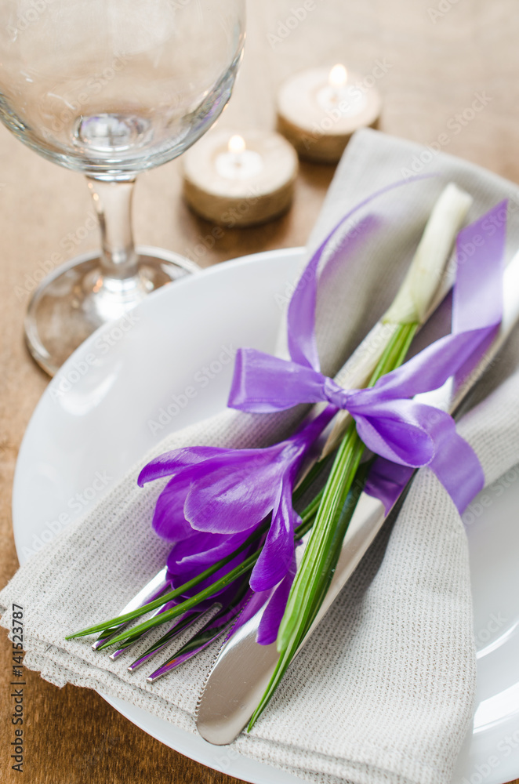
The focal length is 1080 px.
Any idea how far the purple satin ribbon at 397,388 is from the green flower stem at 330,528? roughly 6.4 cm
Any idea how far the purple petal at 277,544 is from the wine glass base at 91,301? roughly 21.2 cm
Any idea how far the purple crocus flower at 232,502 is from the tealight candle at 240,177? roughly 23.4 cm
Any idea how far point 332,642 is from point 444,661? roughly 3.9 cm
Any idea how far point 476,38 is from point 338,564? roughly 42.3 cm
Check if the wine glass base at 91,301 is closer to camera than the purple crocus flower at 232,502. no
